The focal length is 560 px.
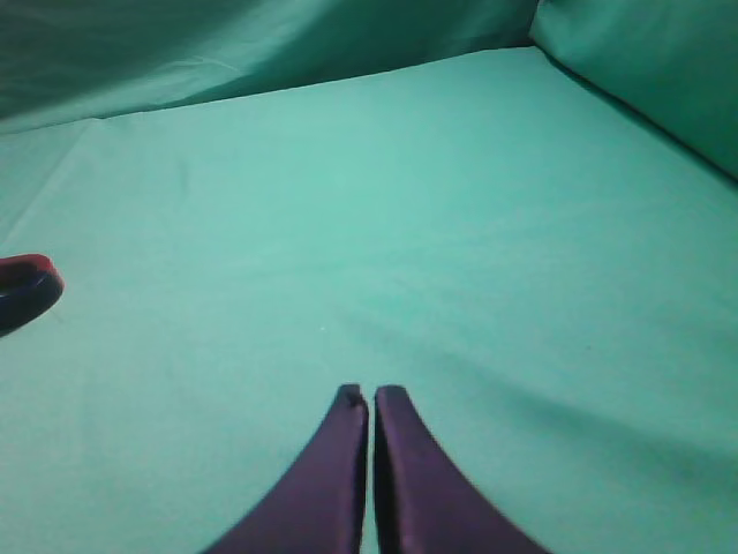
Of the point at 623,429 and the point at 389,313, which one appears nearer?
the point at 623,429

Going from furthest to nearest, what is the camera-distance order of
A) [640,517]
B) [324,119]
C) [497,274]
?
[324,119] → [497,274] → [640,517]

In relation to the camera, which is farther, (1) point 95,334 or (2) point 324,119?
(2) point 324,119

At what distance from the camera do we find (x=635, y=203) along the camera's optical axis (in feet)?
1.350

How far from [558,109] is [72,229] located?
455mm

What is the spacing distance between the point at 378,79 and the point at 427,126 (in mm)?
154

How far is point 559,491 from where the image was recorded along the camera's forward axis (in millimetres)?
249

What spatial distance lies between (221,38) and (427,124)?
0.277 metres

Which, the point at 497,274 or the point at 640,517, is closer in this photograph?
the point at 640,517

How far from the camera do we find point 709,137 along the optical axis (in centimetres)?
43.3

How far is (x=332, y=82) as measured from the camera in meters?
0.687

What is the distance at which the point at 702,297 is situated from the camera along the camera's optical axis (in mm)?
330

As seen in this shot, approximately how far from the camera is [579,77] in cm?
60.2

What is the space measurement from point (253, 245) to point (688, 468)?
307 mm

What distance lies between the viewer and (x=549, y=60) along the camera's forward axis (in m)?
0.649

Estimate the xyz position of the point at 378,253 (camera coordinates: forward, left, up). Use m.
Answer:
(0.402, -0.005, 0.002)

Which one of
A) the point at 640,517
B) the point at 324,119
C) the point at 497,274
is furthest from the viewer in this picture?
the point at 324,119

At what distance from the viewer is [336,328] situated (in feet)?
1.129

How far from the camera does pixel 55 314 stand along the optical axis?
0.386m

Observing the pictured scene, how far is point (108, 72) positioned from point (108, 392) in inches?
18.98

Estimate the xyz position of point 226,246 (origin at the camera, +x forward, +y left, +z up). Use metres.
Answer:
(0.432, 0.111, 0.007)

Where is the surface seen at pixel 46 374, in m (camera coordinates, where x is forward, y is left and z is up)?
(0.340, 0.194, -0.071)

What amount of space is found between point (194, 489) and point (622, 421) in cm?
20.5
